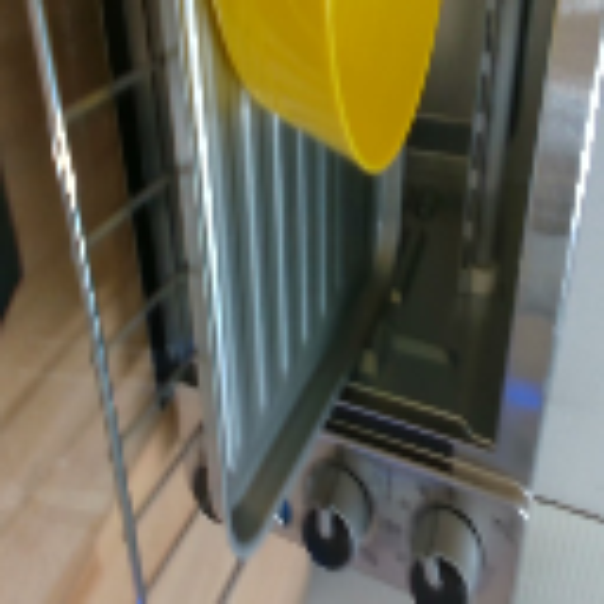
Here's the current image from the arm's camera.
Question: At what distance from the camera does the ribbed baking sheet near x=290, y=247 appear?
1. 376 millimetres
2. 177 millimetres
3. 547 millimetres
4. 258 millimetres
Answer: 4

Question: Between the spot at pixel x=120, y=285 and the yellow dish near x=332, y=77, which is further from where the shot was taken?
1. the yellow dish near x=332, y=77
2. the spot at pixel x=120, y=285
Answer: 2

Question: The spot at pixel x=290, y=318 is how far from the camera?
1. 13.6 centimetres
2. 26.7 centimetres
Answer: 2

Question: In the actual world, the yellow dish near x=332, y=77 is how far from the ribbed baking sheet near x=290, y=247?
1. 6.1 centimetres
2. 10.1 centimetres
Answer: 2

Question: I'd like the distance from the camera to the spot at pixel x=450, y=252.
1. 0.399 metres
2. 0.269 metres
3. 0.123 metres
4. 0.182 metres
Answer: 1

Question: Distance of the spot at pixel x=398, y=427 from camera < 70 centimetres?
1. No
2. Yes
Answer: 2

